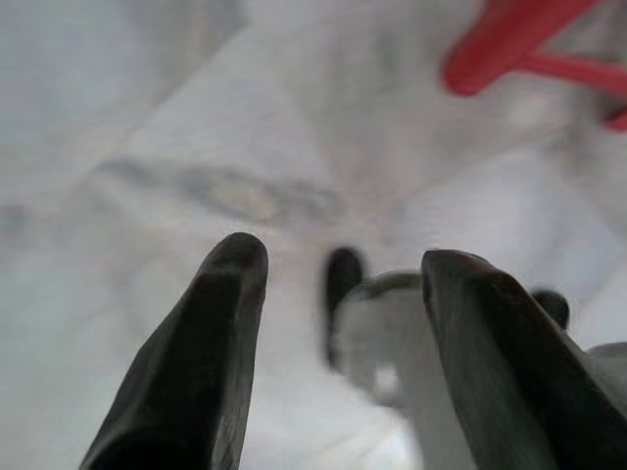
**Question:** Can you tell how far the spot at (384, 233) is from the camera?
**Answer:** 64.0 centimetres

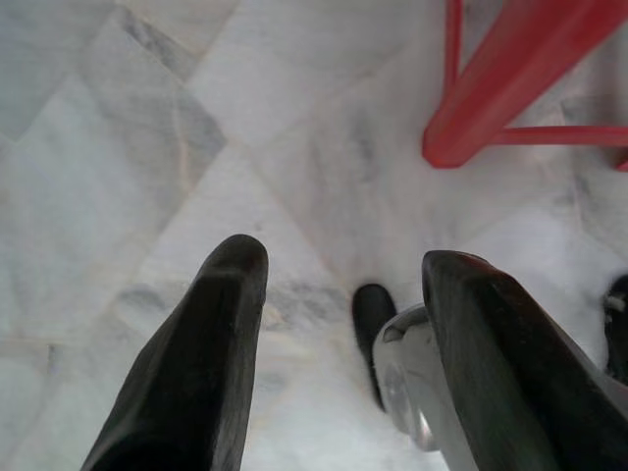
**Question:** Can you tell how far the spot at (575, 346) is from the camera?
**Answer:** 6.2 centimetres

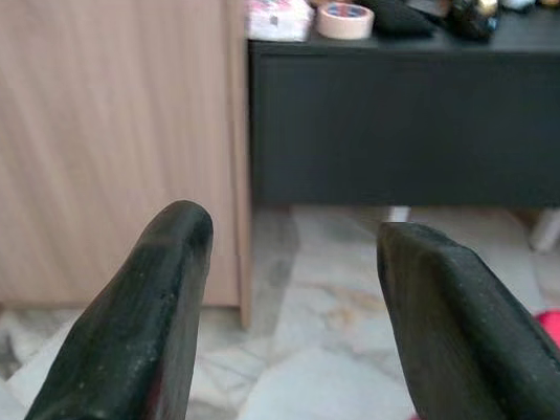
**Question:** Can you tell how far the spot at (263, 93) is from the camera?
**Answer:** 73.6 centimetres

